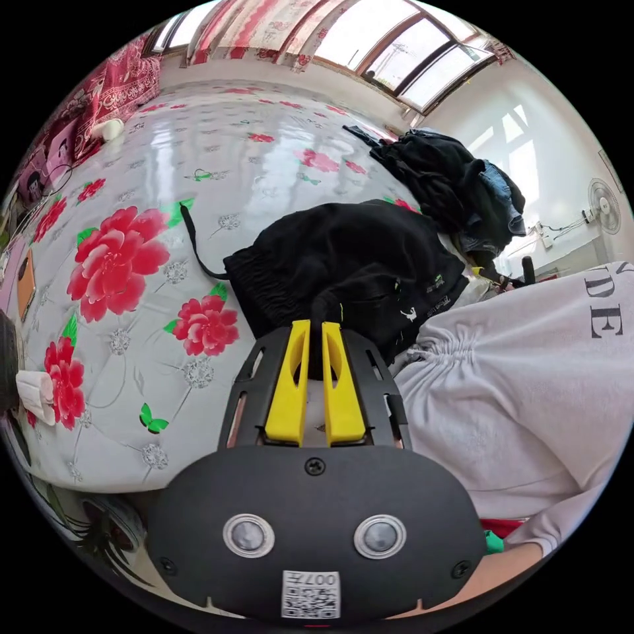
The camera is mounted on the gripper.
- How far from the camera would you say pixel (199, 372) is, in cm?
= 22.6
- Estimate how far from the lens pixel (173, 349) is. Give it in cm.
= 22.1
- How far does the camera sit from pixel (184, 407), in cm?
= 20.2
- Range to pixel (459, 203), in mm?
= 625
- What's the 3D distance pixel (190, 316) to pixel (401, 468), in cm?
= 30.9
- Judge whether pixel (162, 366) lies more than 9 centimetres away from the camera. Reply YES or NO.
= YES
